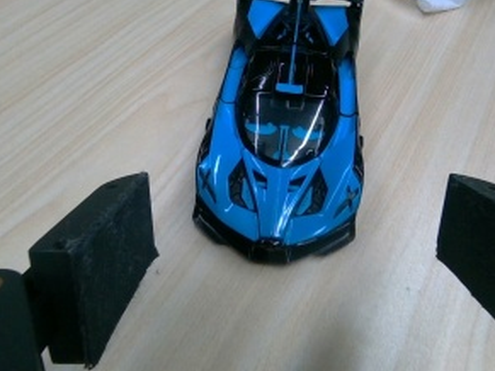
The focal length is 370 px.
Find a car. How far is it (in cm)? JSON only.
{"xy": [279, 160], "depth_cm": 14.8}
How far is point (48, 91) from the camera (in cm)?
19.7
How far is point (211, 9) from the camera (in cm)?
24.2
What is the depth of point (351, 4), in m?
0.198
